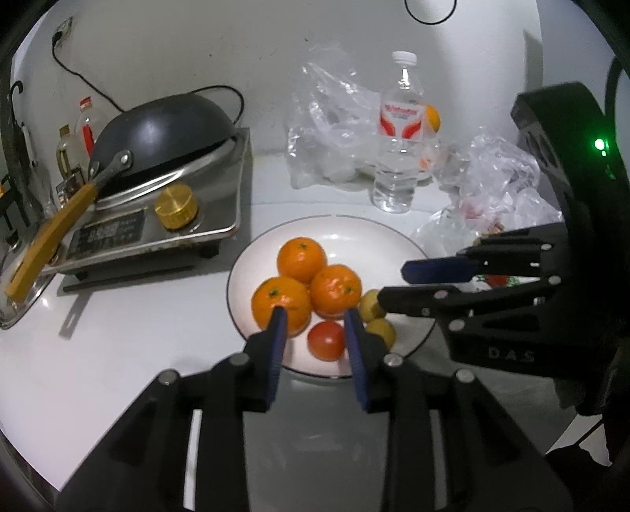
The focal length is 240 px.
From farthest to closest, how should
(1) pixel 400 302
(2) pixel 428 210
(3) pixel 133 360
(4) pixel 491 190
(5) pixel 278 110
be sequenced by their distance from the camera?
(5) pixel 278 110 > (2) pixel 428 210 > (4) pixel 491 190 > (3) pixel 133 360 > (1) pixel 400 302

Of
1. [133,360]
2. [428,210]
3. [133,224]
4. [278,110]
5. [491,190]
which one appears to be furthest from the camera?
[278,110]

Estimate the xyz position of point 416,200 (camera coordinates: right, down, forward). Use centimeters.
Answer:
(16.6, -8.7, 35.8)

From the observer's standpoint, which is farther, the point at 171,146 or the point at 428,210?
the point at 428,210

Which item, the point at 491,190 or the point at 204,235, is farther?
the point at 491,190

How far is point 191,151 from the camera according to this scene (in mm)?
286

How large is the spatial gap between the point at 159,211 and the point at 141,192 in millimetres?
97

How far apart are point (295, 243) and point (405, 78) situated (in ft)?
0.800

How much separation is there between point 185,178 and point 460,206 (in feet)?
1.165

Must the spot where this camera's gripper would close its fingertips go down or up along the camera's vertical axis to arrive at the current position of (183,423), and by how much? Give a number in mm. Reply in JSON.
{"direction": "down", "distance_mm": 18}

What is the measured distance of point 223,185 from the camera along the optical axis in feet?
0.756

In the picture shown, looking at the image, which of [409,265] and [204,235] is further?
[204,235]

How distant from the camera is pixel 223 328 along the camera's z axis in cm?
19.1

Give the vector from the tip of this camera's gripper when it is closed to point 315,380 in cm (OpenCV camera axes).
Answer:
(0.2, 5.5, 2.5)

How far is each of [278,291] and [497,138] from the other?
0.366 meters

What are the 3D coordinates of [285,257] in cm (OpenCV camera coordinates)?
(-2.2, 0.2, 19.4)

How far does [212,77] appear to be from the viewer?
1.361 ft

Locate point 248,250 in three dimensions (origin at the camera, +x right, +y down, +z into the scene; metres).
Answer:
(-0.060, -0.004, 0.219)

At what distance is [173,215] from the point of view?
0.575 ft

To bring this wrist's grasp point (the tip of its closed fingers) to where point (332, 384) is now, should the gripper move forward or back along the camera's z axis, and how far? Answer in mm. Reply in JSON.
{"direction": "forward", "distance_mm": 22}

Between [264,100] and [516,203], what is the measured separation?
1.819ft

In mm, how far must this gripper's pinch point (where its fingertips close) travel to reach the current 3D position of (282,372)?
63

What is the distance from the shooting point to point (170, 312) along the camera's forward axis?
0.201 meters

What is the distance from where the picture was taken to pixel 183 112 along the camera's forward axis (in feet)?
0.929

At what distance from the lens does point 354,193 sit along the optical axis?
1.216 ft

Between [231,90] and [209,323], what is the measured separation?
52.5 cm

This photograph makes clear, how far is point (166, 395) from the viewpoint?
0.056 meters
